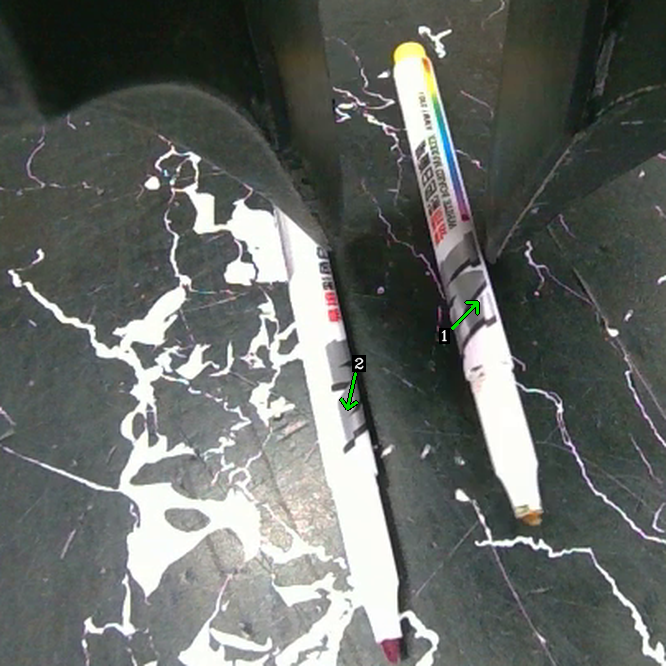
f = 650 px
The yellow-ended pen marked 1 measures 0.4 in across.
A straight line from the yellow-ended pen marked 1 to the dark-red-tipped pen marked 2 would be 1.4 in long.
